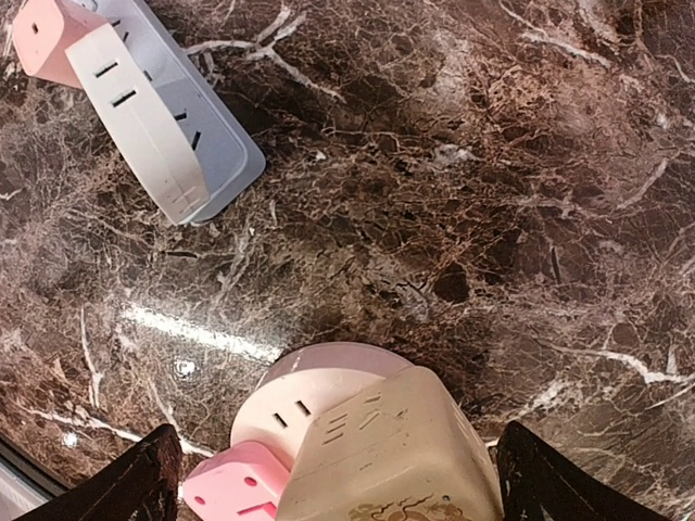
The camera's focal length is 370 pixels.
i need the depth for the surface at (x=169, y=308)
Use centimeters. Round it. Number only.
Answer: 18
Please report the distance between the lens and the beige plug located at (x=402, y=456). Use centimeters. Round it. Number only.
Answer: 8
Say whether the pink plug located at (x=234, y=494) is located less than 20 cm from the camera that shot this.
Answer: yes
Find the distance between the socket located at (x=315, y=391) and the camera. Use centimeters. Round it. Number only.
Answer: 14
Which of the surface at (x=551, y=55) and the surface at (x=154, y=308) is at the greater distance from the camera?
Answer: surface at (x=154, y=308)
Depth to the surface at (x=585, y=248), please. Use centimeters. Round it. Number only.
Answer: 14
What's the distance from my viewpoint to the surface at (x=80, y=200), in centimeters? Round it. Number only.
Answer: 18
